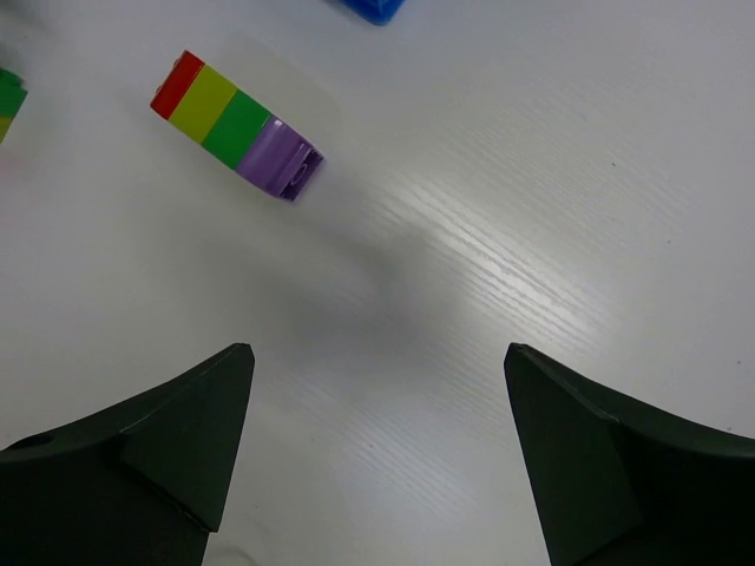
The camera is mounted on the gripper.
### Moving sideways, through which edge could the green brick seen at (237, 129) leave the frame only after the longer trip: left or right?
right

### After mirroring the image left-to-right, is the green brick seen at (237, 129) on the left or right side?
right

